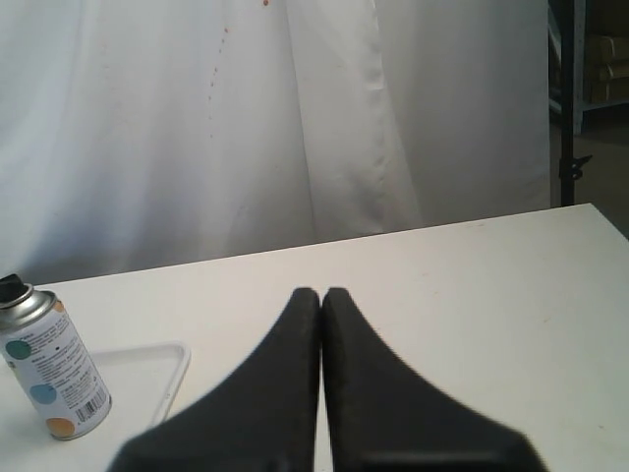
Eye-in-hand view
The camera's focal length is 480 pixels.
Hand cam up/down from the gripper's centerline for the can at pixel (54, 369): Down.
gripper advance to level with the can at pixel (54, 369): 24.7 cm.
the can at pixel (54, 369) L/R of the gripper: Left.
